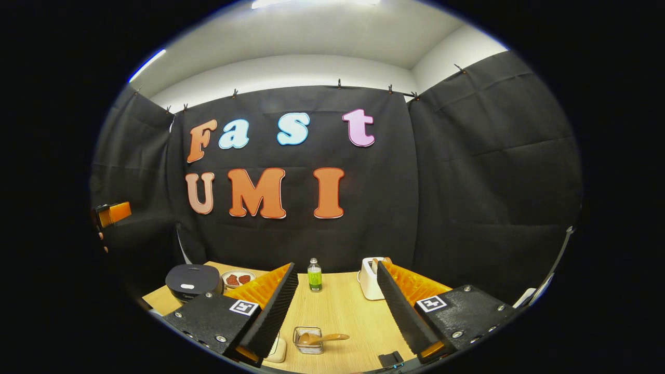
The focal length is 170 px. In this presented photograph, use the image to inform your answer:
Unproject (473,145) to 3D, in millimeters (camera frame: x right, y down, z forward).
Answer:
(681, -254, 572)

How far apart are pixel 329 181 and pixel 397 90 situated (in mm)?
1011

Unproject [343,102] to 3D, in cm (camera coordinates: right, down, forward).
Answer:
(5.9, -65.5, 93.8)

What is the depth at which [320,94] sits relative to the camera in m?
0.928

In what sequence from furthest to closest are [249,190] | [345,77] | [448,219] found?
[345,77], [249,190], [448,219]

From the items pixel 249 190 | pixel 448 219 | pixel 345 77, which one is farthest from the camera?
pixel 345 77

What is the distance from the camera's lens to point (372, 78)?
108.1cm

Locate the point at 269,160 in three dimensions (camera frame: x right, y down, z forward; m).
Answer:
(-0.371, -0.197, 0.884)

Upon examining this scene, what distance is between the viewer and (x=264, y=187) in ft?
2.873

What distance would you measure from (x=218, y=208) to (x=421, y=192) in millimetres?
1264

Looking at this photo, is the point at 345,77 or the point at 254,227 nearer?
the point at 254,227

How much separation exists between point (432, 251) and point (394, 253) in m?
0.247

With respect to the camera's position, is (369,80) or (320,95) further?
(369,80)

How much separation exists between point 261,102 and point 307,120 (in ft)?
1.248

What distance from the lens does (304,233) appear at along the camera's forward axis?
2.932ft

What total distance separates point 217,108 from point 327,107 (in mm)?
830

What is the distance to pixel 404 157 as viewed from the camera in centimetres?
94.1

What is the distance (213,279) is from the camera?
366 mm

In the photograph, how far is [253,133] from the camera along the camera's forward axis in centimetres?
87.9

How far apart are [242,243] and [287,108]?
3.266 ft

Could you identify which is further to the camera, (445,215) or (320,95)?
(320,95)

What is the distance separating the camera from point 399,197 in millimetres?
929

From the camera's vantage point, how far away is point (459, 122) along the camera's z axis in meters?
0.635
